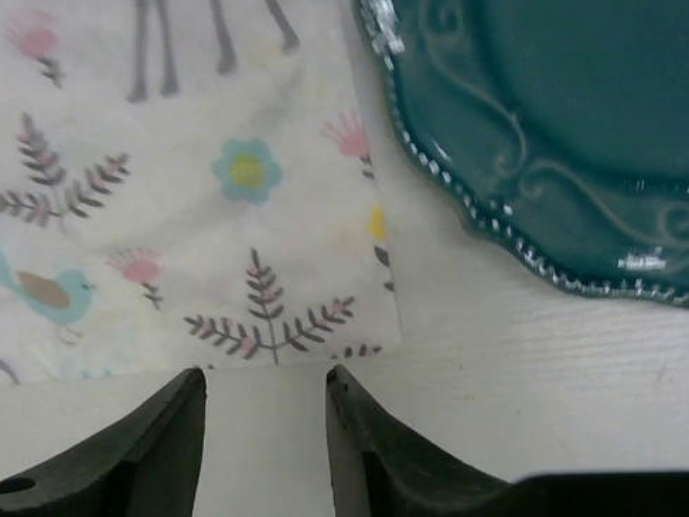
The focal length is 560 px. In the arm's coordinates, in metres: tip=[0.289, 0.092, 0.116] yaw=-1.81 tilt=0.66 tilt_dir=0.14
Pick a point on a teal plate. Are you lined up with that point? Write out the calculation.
Teal plate: pixel (559, 92)
Going straight down, the gripper lands at: (330, 298)
Error right in the picture: about 0.076 m
Error up in the picture: about 0.075 m
Picture right, in the arm's axes = (cos(yaw), sin(yaw)) = (cos(-1.81), sin(-1.81)) = (-0.237, -0.972)
Picture up, in the arm's axes = (-sin(yaw), cos(yaw)) = (0.972, -0.237)
Move = error right * picture right + error up * picture up = 0.076 * (-0.237, -0.972) + 0.075 * (0.972, -0.237) = (0.055, -0.092) m
Target = tip + move = (0.289, 0.092) + (0.055, -0.092) = (0.344, 0.000) m
Distance to move = sqrt(0.055^2 + (-0.092)^2) = 0.107 m
Lined up (within 0.02 m)? 0.107 >= 0.02, so no
